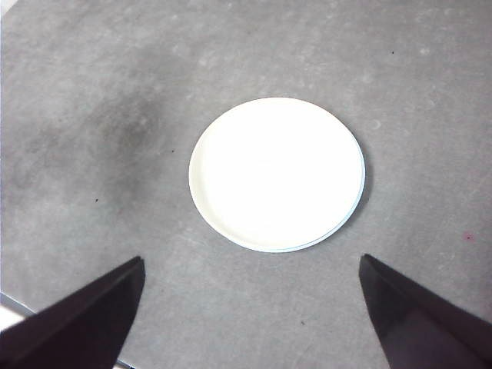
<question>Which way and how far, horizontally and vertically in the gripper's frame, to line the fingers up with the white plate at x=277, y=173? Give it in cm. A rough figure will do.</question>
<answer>Right 3 cm, down 7 cm</answer>
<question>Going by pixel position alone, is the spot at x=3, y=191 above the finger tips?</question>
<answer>Yes</answer>
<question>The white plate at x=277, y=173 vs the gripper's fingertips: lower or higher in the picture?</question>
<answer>Higher</answer>
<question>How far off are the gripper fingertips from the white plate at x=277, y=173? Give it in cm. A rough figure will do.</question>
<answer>Around 32 cm</answer>
